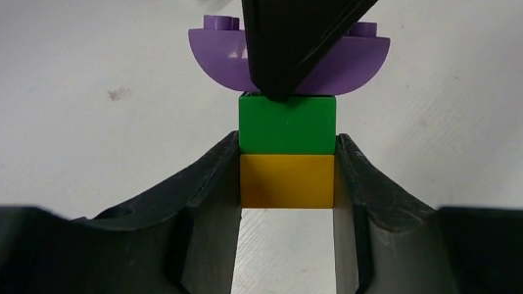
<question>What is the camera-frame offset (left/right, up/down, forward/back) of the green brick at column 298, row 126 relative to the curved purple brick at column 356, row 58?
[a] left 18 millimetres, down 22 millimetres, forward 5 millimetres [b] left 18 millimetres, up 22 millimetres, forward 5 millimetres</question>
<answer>[a] left 18 millimetres, down 22 millimetres, forward 5 millimetres</answer>
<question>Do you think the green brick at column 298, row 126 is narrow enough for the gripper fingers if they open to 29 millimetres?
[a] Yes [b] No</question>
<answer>[a] Yes</answer>
